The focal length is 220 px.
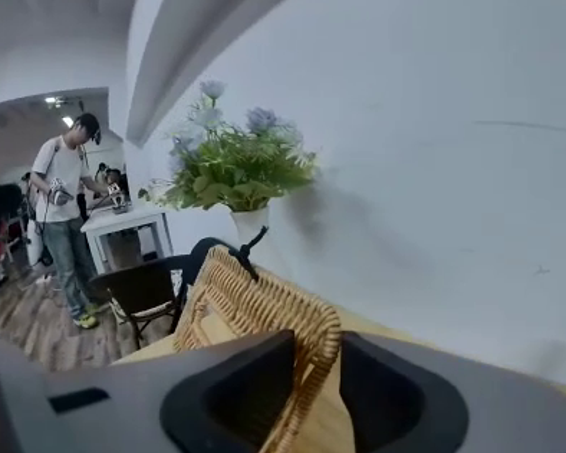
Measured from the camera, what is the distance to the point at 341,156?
30.2cm

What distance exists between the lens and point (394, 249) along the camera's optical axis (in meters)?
0.266

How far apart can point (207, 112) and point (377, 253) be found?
0.904ft

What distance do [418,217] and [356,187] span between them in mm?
97

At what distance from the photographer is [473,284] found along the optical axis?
0.620ft

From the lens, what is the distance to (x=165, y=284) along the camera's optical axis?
0.969 m

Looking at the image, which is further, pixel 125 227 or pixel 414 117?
pixel 125 227

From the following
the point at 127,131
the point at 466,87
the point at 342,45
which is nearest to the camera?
the point at 466,87

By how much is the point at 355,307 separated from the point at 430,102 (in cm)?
32.2

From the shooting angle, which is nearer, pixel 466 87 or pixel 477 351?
pixel 466 87

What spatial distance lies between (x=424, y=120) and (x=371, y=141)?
74mm

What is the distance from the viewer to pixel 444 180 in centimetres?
19.7

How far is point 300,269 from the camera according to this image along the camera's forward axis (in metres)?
0.437

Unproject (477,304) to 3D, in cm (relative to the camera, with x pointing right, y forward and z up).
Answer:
(22.8, 18.6, -9.4)

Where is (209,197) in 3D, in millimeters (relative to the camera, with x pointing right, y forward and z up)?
(-95, 275, 36)

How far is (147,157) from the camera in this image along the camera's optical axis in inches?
73.99

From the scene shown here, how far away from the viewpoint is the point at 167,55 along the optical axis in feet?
2.302

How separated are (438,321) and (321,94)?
14.71 inches

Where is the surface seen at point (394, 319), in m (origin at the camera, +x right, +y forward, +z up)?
(0.167, 0.287, -0.145)

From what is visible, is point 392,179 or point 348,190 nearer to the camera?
point 392,179

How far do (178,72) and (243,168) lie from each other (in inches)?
36.33

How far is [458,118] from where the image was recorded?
6.63 inches

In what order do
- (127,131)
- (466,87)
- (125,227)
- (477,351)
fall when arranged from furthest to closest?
1. (127,131)
2. (125,227)
3. (477,351)
4. (466,87)
